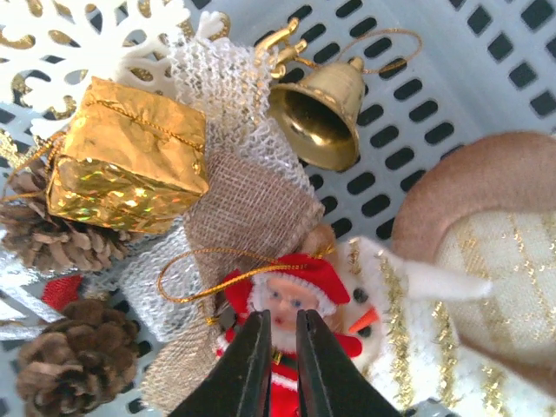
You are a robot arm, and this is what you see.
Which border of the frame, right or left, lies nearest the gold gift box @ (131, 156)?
left
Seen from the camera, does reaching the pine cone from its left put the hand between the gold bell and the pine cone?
no
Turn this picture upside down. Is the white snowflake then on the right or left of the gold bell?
right
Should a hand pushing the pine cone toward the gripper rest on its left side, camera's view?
yes
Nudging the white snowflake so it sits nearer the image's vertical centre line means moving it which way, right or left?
right
